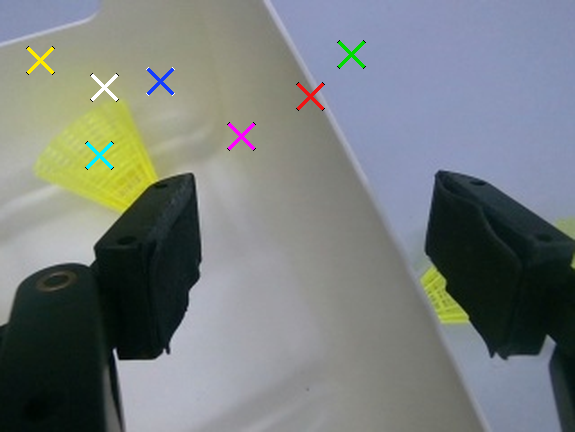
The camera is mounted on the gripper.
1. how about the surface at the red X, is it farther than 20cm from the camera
no
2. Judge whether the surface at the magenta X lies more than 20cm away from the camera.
yes
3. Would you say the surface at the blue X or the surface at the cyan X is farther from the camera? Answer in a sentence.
Of the surface at the blue X and the surface at the cyan X, the one sitting further away is the surface at the blue X.
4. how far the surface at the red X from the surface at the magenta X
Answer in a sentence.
The straight-line distance between the surface at the red X and the surface at the magenta X is 12.0cm.
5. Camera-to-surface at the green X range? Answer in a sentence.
The distance between the lens and the surface at the green X is 30.5cm.
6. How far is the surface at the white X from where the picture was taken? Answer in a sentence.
The depth of the surface at the white X is 22.5cm.
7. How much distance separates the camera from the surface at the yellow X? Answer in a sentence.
Measured from the camera, the surface at the yellow X is 18.9cm away.
